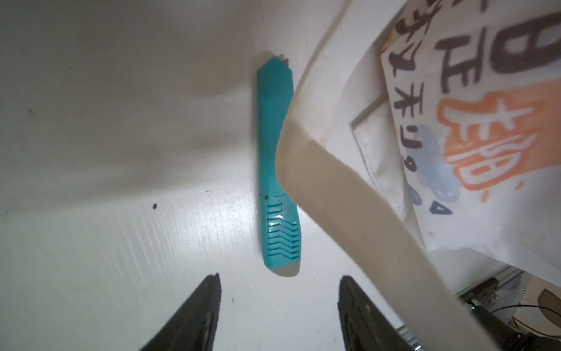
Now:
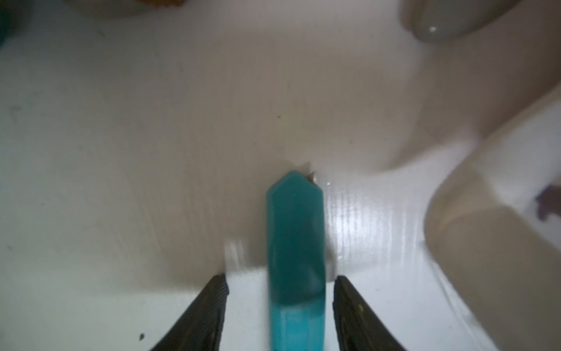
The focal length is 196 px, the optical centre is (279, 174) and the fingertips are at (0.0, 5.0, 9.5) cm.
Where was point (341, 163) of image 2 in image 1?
[302, 55]
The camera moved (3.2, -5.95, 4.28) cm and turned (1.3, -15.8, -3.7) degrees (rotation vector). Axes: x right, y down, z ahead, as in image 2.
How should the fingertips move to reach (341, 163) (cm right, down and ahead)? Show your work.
In image 1: (302, 55)
Lens distortion: small, but non-square pixels can throw off triangulation
Depth ≈ 8.0 cm
Right of the camera = (x − centre x) × depth ÷ focal length = (341 − 279) × 8.0 ÷ 196 = 2.5 cm
Down from the camera = (y − centre y) × depth ÷ focal length = (163 − 174) × 8.0 ÷ 196 = -0.4 cm
Offset = (right, down, depth) − fingertips = (2.5, -0.4, 8.0) − (0.0, 5.0, 9.5) = (2.5, -5.4, -1.5) cm
Between the fingers? no
